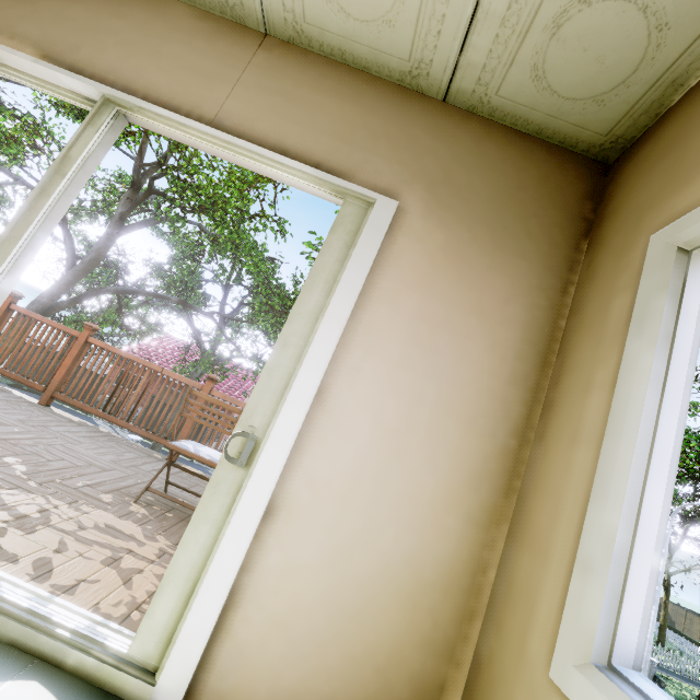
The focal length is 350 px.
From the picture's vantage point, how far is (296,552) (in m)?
1.31

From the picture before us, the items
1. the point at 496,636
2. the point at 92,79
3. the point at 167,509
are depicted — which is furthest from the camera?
the point at 167,509

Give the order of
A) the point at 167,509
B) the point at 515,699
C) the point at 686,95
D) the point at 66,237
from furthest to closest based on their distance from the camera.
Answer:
the point at 66,237
the point at 167,509
the point at 686,95
the point at 515,699

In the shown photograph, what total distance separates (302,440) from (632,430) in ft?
3.54

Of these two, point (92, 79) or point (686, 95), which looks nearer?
point (686, 95)

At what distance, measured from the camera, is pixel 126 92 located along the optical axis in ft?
5.64

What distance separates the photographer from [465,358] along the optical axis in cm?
151

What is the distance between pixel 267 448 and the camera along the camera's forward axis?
53.4 inches

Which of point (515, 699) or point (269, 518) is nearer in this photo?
point (515, 699)

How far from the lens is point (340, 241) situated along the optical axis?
5.23 feet

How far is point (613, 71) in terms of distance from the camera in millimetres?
1421

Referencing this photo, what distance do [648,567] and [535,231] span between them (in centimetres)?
137

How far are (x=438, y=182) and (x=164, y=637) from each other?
7.11 feet

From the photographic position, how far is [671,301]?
1060 mm

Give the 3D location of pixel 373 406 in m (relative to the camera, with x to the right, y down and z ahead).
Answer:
(0.10, 0.23, 1.45)

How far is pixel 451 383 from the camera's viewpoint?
1483mm

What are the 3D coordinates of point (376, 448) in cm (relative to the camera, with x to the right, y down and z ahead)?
(11, 40, 141)

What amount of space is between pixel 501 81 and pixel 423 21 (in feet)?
1.42

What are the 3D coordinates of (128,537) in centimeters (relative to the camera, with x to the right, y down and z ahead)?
(-135, 114, 213)

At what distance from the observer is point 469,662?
126 centimetres

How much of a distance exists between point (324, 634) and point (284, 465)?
604 mm

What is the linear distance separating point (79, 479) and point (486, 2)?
146 inches

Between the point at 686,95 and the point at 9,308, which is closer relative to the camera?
the point at 686,95
